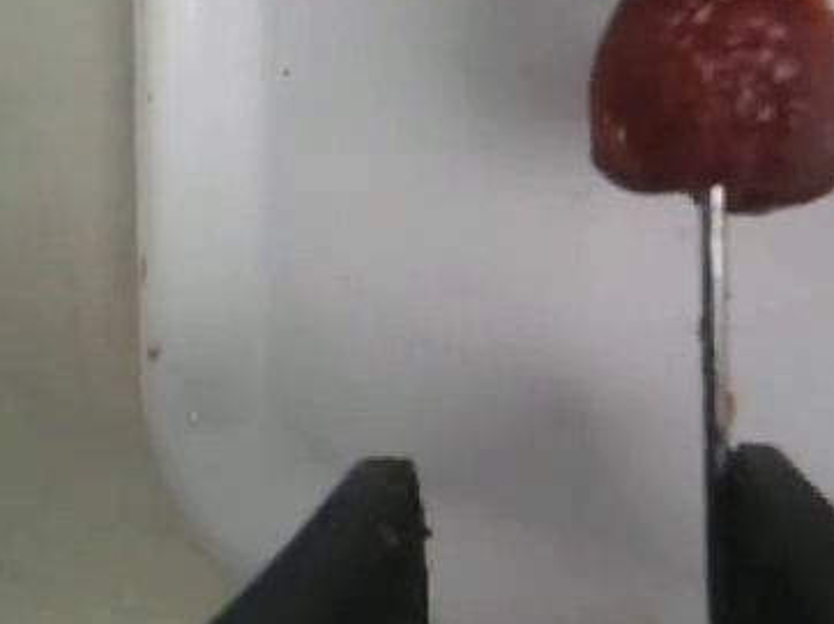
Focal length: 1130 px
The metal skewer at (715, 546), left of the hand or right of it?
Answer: Right
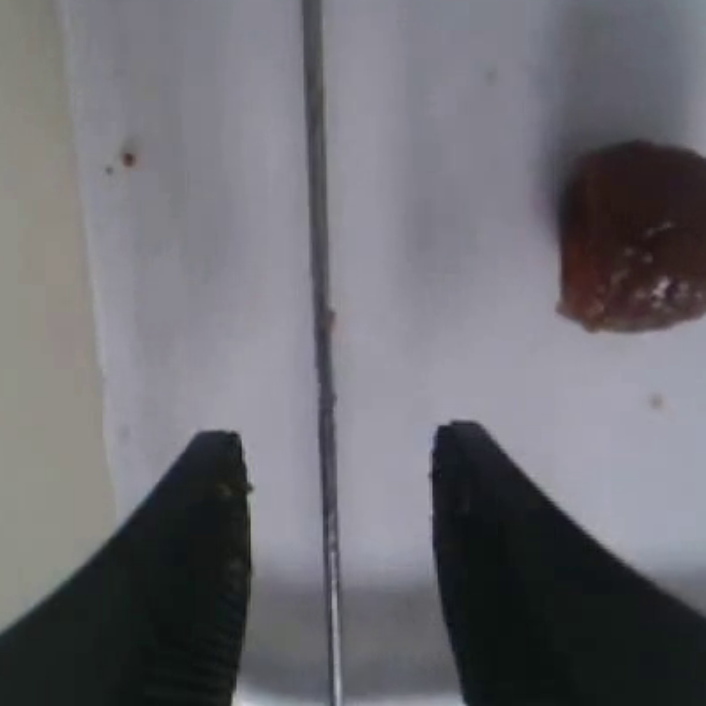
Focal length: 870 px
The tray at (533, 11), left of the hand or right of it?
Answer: Right
